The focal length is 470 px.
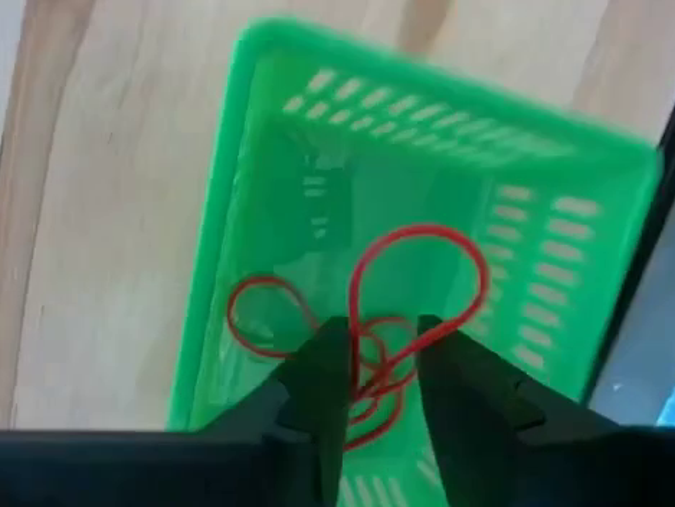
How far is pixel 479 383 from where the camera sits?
0.230 feet

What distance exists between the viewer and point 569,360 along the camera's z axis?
0.136 meters

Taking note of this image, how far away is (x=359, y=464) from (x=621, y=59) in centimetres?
18.9

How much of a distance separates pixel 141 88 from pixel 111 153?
21 mm

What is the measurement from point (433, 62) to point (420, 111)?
0.053 meters

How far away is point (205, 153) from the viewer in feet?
0.475

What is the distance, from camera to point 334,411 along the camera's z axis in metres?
0.068

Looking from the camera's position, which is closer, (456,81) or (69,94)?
(456,81)

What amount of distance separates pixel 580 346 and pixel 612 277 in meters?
0.022

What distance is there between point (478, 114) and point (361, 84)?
2.9 centimetres

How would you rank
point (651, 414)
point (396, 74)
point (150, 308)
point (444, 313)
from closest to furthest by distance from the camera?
1. point (396, 74)
2. point (150, 308)
3. point (444, 313)
4. point (651, 414)

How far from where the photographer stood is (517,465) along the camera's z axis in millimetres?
57

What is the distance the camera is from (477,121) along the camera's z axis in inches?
4.55

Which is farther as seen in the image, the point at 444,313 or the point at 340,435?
the point at 444,313

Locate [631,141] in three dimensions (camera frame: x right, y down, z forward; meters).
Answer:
(0.075, -0.029, 0.117)

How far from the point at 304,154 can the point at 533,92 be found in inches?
3.57

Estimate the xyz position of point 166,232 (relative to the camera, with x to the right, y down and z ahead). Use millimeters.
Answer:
(-54, -7, 147)

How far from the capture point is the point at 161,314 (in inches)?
6.04

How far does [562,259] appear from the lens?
0.141 meters

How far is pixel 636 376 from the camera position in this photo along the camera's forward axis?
4.812ft

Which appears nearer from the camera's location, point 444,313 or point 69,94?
point 69,94

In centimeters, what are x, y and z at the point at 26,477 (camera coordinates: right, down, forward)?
(-2.4, 1.7, 3.6)

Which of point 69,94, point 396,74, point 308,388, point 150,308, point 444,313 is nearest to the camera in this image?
point 308,388
